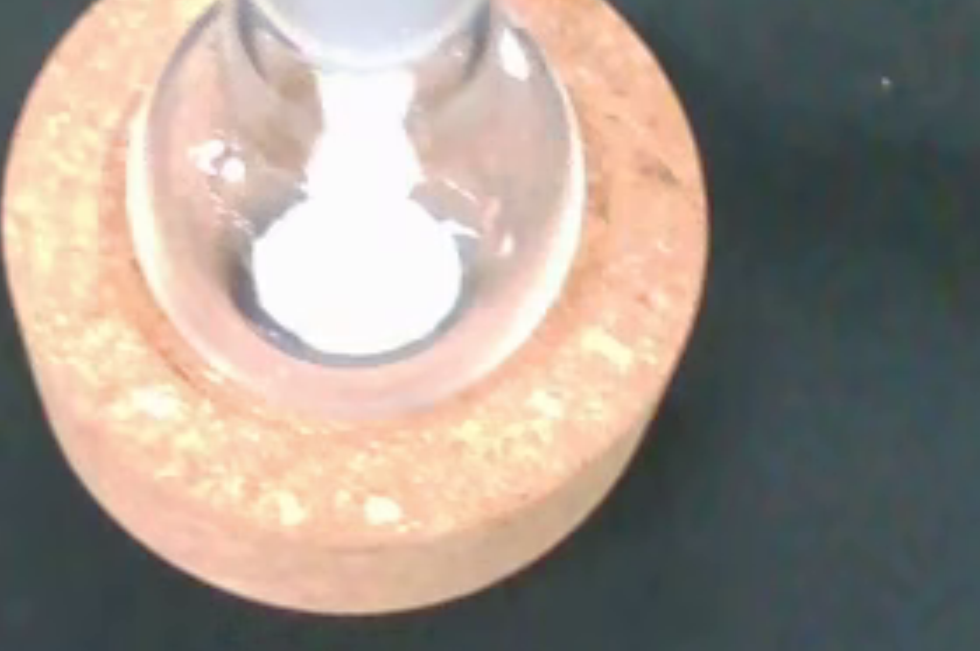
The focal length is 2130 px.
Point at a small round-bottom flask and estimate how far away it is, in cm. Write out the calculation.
Pixel: (358, 169)
Edge pixels: (148, 103), (571, 117)
Apparent span = √((571 - 148)² + (117 - 103)²) = 423 px
True span ≈ 4.6 cm
Distance = focal length · true span / apparent span = 2130 · 4.6 / 423 = 23.2 cm
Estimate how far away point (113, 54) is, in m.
0.242
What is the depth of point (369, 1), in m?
0.192
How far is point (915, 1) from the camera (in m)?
0.282
